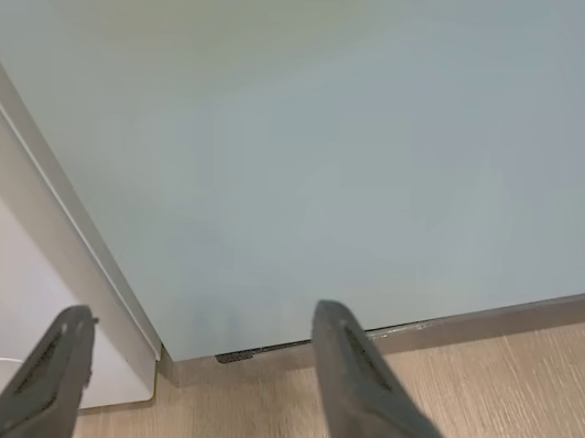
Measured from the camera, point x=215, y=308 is 38 centimetres away.
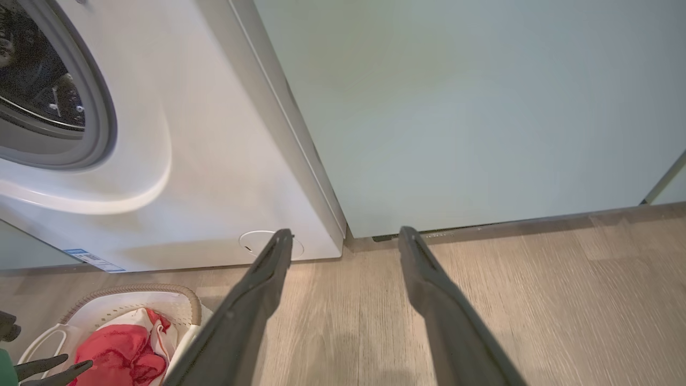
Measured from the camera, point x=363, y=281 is 47 centimetres away.
